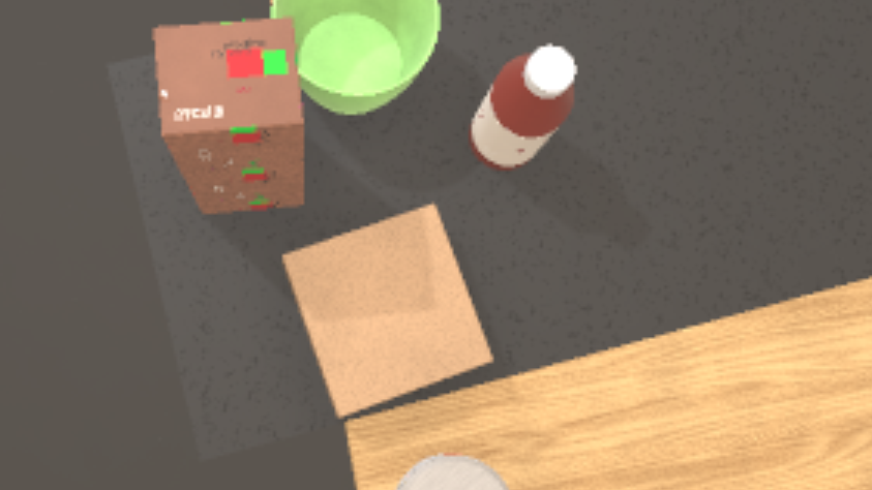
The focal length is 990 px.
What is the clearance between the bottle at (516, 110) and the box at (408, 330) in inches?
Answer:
2.4 in
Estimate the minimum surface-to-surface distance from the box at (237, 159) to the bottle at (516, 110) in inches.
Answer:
5.1 in
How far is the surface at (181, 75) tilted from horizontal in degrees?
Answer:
0 deg
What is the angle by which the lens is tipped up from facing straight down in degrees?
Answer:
12 deg
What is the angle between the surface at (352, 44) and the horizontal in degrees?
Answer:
0 deg
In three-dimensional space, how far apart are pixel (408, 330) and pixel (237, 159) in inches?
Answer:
7.0 in
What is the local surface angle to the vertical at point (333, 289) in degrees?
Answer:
90 deg
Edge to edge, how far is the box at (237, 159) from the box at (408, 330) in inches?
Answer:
1.5 in
